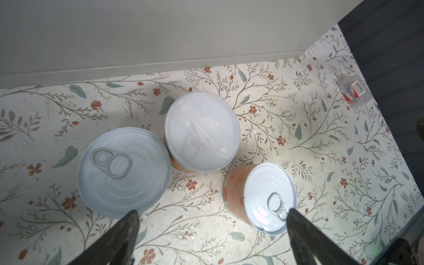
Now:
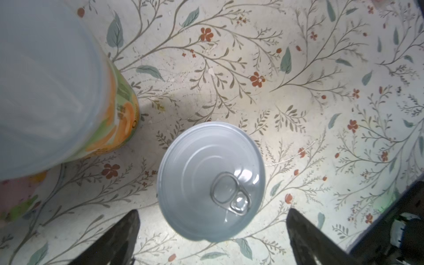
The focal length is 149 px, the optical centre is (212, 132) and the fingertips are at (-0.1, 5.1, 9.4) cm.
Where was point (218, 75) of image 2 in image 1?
[258, 134]
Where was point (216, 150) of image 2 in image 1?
[271, 179]
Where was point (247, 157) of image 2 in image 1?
[286, 187]
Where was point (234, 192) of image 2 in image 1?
[280, 206]
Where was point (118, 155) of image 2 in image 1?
[197, 175]
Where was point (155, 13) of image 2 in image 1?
[227, 94]
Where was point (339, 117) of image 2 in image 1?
[334, 174]
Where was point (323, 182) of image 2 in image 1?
[326, 222]
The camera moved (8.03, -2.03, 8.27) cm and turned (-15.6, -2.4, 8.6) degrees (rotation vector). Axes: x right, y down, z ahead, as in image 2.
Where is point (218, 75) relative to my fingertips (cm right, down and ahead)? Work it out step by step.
In image 1: (258, 134)
Lens distortion: small
Corrected for the turn = (258, 134) rotated by (15.6, 2.4, -8.6) degrees = (264, 84)
Disparity in x = 264 - 218 = 46 px
Pixels from centre = 264 - 212 = 52 px
Depth = (focal length * move right - pixels from centre * move ahead) / disparity = (149 * 8.03 - 52 * 8.27) / 46 = (1196.47 - 430.04) / 46 = 766.43 / 46 = 16.7 cm
Right of the camera: about 0.8 cm
Down from the camera: about -6.0 cm
Offset = (right, down, depth) - fingertips = (0.8, -6.0, 16.7) - (-0.1, 5.1, 9.4) = (0.9, -11.1, 7.3) cm
Would the fingertips close on that exact spot? no
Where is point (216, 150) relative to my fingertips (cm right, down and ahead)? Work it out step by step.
In image 1: (271, 179)
Lens distortion: small
Corrected for the turn = (271, 179) rotated by (15.6, 2.4, -8.6) degrees = (279, 128)
Disparity in x = 279 - 216 = 63 px
Pixels from centre = 279 - 212 = 67 px
Depth = (focal length * move right - pixels from centre * move ahead) / disparity = (149 * 8.03 - 67 * 8.27) / 63 = (1196.47 - 554.09) / 63 = 642.38 / 63 = 10.2 cm
Right of the camera = (x - centre x) * depth / focal length = (216 - 212) * 10.2 / 149 = 0.3 cm
Down from the camera = (y - centre y) * depth / focal length = (150 - 132) * 10.2 / 149 = 1.2 cm
Offset = (right, down, depth) - fingertips = (0.3, 1.2, 10.2) - (-0.1, 5.1, 9.4) = (0.4, -3.9, 0.8) cm
Would the fingertips close on that exact spot? no
